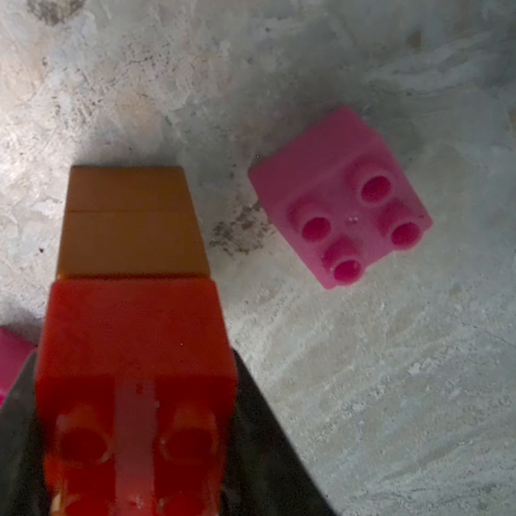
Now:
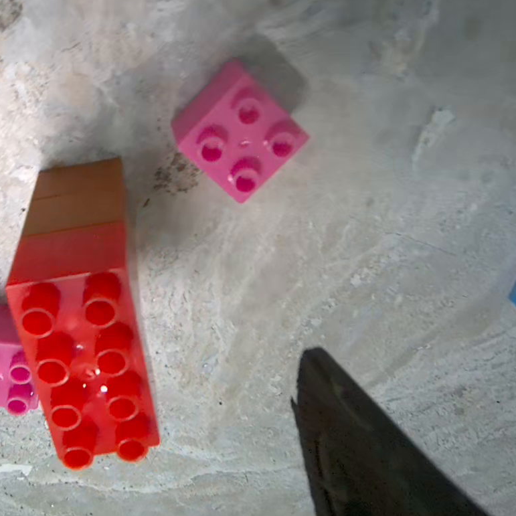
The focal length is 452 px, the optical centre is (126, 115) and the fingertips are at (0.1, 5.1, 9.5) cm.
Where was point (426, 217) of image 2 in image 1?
[511, 313]
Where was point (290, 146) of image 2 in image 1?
[413, 235]
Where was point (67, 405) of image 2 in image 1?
out of view
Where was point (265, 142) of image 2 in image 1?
[381, 224]
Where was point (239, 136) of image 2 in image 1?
[347, 211]
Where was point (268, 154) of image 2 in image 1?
[382, 240]
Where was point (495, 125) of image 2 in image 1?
out of view
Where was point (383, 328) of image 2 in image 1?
[429, 420]
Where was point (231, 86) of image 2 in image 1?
[353, 149]
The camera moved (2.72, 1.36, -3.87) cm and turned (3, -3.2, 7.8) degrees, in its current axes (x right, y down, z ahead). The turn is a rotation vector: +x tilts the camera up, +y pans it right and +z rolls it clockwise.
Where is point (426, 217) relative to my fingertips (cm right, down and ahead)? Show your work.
In image 1: (511, 313)
Lens distortion: small
With the camera's turn undone = (511, 313) rotated by (-3, 3.2, -7.8) degrees = (594, 293)
Disparity in x = 594 − 426 = 168 px
Pixels from centre = 594 − 126 = 468 px
Depth = (focal length × move right − pixels from centre × move ahead) ÷ disparity = (452 × 2.72 − 468 × (-3.87)) ÷ 168 = (1229.44 − (-1811.16)) ÷ 168 = 3040.6 ÷ 168 = 18.1 cm
Right of the camera ≈ 12.0 cm
Down from the camera ≈ 3.8 cm
From the fingertips = (right, down, depth) − fingertips = (12.0, 3.8, 18.1) − (0.1, 5.1, 9.5) = (11.9, -1.3, 8.6) cm
If I closed now, would that point be between the fingertips? no
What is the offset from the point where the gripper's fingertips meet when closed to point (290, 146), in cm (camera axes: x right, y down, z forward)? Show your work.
In image 1: (413, 235)
Lens distortion: small
With the camera's turn undone = (413, 235) rotated by (-3, 3.2, -7.8) degrees = (470, 222)
Disparity in x = 470 − 290 = 180 px
Pixels from centre = 470 − 126 = 344 px
Depth = (focal length × move right − pixels from centre × move ahead) ÷ disparity = (452 × 2.72 − 344 × (-3.87)) ÷ 180 = (1229.44 − (-1331.28)) ÷ 180 = 2560.72 ÷ 180 = 14.2 cm
Right of the camera = (x − centre x) × depth ÷ focal length = (290 − 126) × 14.2 ÷ 452 = 5.2 cm
Down from the camera = (y − centre y) × depth ÷ focal length = (146 − 115) × 14.2 ÷ 452 = 1.0 cm
From the fingertips = (right, down, depth) − fingertips = (5.2, 1.0, 14.2) − (0.1, 5.1, 9.5) = (5.1, -4.1, 4.7) cm
If I closed now, would that point be between the fingertips? no
